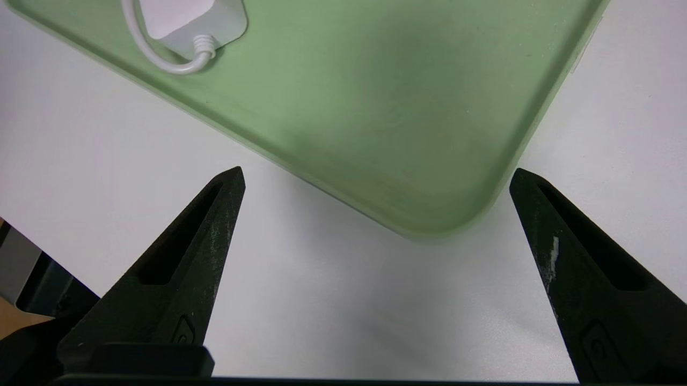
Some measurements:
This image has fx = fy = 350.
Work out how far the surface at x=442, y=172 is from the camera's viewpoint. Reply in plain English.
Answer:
From the lens, the surface at x=442, y=172 is about 18.2 cm away.
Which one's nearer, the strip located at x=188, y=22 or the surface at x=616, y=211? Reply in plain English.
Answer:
Depth-wise, of the strip located at x=188, y=22 and the surface at x=616, y=211, the nearer is the surface at x=616, y=211.
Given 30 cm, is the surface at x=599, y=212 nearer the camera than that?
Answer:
Yes.
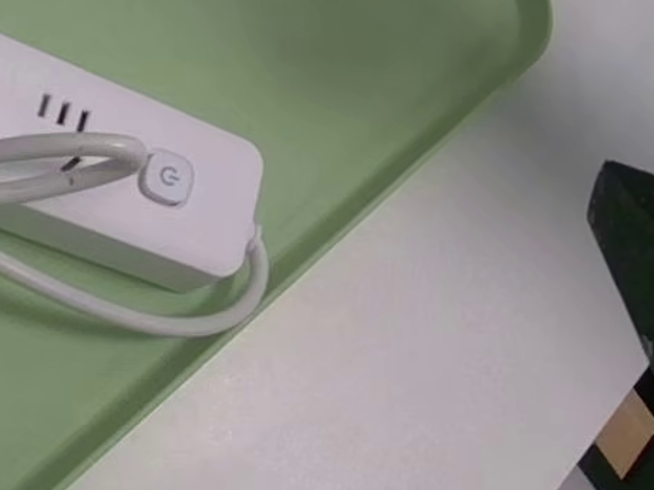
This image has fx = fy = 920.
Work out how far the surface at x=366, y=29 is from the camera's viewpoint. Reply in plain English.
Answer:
From the lens, the surface at x=366, y=29 is about 37.7 cm away.
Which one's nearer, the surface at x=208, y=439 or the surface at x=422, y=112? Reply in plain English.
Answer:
Depth-wise, of the surface at x=208, y=439 and the surface at x=422, y=112, the nearer is the surface at x=208, y=439.
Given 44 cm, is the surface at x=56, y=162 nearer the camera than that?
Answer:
Yes.
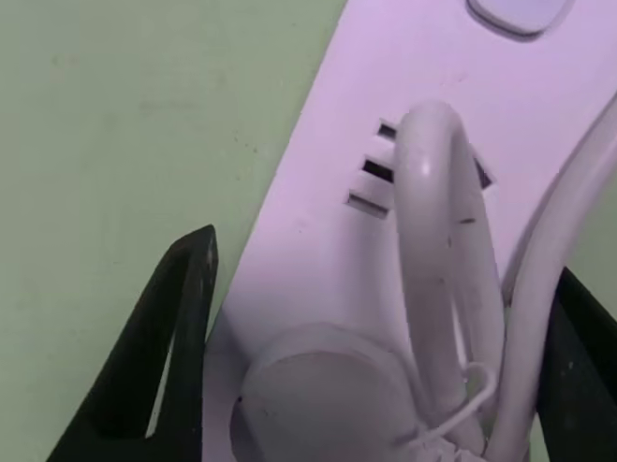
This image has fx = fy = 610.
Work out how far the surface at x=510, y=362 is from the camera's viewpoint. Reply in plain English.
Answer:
From the lens, the surface at x=510, y=362 is about 10.6 cm away.
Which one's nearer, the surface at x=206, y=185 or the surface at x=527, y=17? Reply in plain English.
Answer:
Depth-wise, of the surface at x=206, y=185 and the surface at x=527, y=17, the nearer is the surface at x=527, y=17.
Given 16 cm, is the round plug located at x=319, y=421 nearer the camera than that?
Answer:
Yes.
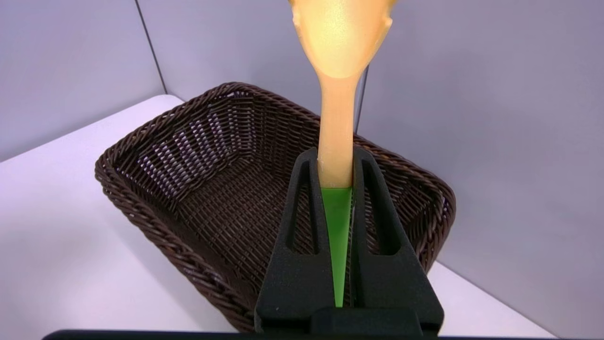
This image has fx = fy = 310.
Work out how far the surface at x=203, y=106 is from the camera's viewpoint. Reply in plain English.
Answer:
From the lens, the surface at x=203, y=106 is about 35.9 cm away.
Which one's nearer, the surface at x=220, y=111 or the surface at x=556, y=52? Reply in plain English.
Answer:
Depth-wise, of the surface at x=220, y=111 and the surface at x=556, y=52, the nearer is the surface at x=556, y=52.
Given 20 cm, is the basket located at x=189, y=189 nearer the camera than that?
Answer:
No.
